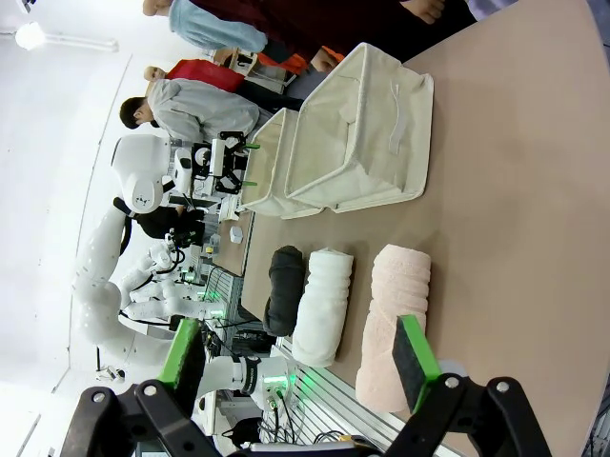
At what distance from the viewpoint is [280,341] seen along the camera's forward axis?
120.2 cm

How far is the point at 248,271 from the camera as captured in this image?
4.080ft

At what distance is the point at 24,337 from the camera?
3.74m

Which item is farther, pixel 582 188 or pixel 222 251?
pixel 222 251

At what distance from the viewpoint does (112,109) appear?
4.44 metres

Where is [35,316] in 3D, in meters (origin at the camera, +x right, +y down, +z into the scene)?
(-3.934, 1.197, 3.851)

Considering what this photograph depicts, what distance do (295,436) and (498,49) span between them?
1.12 metres

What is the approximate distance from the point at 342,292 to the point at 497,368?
317mm

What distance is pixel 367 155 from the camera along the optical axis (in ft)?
1.49

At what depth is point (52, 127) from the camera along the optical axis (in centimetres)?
401.5

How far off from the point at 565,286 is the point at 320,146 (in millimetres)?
562

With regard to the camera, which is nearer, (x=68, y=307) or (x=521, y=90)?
(x=521, y=90)

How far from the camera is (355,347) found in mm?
578

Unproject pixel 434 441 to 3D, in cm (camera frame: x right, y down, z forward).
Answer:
(3.2, 5.1, 7.1)

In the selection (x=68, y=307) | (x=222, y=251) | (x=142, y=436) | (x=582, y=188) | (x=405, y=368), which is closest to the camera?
(x=142, y=436)

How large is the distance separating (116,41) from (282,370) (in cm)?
533.5

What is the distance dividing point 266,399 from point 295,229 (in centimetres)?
58.0

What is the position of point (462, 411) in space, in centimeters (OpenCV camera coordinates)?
(4.7, 5.3, 8.6)

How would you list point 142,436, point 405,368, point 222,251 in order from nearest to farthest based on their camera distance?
point 142,436
point 405,368
point 222,251

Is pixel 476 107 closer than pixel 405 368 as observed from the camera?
No

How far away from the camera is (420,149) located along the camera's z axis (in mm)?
496

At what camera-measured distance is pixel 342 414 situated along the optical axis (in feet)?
2.60

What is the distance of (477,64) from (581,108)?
0.19 meters
